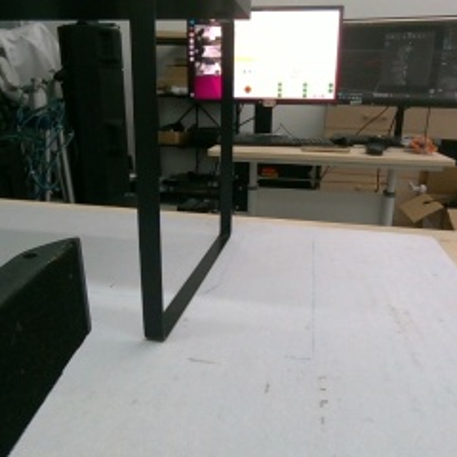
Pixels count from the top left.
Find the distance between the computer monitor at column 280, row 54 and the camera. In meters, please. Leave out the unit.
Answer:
1.610
